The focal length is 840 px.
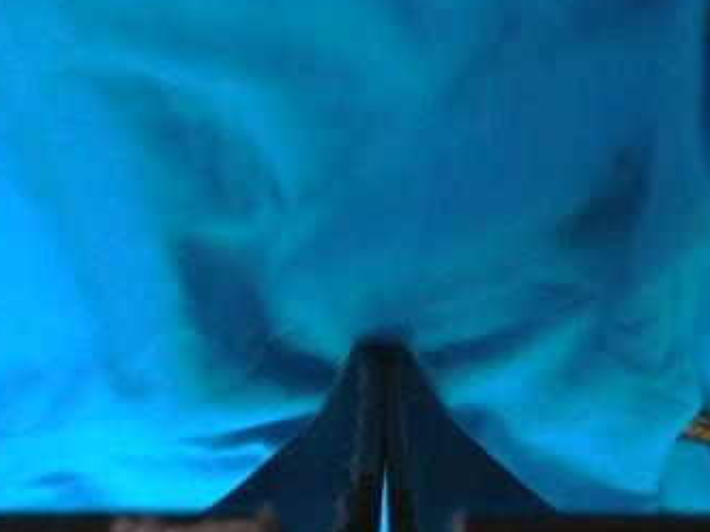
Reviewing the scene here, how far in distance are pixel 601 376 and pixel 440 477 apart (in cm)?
6.4

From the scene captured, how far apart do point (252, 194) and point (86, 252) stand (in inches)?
1.05

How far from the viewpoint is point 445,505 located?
8.1cm

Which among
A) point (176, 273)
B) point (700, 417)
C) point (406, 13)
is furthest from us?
point (700, 417)

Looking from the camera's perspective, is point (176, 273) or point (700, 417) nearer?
point (176, 273)

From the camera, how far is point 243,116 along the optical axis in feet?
0.367

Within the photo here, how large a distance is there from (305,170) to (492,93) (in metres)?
0.028

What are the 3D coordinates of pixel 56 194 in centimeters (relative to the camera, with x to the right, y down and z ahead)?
(-4.2, -1.0, 11.9)

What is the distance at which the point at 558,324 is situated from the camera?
0.448ft

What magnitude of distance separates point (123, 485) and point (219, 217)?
0.066 m

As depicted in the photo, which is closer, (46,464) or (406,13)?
(406,13)

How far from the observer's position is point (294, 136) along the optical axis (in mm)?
114

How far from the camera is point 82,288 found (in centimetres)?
13.0

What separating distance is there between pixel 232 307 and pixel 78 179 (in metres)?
0.031

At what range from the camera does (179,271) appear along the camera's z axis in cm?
12.8

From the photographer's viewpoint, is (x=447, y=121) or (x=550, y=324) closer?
(x=447, y=121)

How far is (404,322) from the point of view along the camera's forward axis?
0.136m

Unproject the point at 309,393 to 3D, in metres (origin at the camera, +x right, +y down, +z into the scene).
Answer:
(-0.007, 0.022, 0.143)

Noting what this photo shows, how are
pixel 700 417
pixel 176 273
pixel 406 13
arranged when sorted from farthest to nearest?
pixel 700 417 → pixel 176 273 → pixel 406 13

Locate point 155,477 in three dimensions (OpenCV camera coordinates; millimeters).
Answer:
(-37, 39, 158)

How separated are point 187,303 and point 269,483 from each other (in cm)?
4.9

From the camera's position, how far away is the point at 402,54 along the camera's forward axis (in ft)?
0.349

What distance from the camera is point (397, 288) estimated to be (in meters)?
0.132
